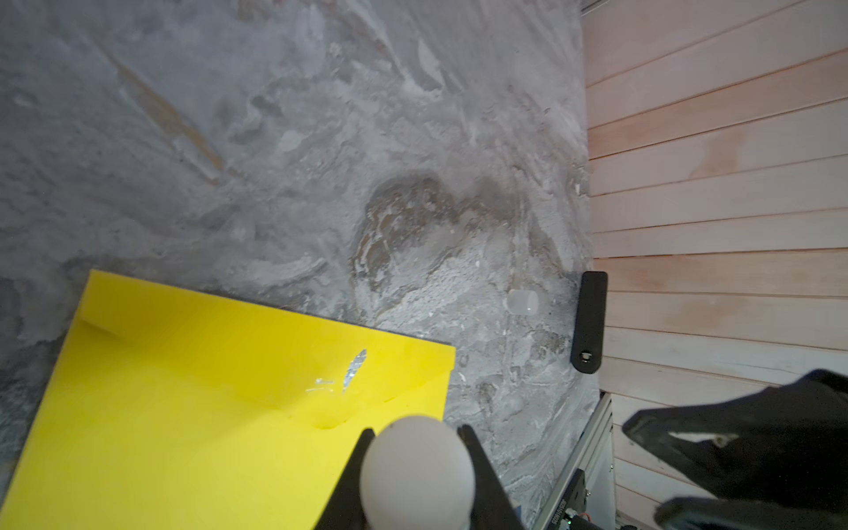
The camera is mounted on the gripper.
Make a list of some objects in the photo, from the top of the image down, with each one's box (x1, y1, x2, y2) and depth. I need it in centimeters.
1. yellow envelope: [0, 271, 455, 530], 12.3 cm
2. black plastic bracket: [570, 271, 608, 374], 46.3 cm

